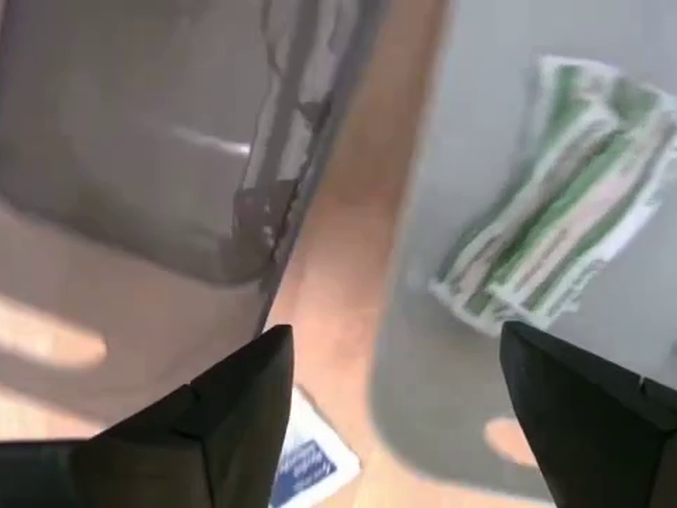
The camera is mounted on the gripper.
deeper object, pixel [342, 28] vs pixel [155, 277] ... pixel [155, 277]
range to pixel [497, 253] (centimeters) ... 17
pixel [254, 325] range from camera (centimeters) ... 19
pixel [653, 335] z-depth (centimeters) ... 18
camera-to-pixel [79, 421] distance (centimeters) ... 20
pixel [212, 223] depth from viewpoint (centimeters) ... 18
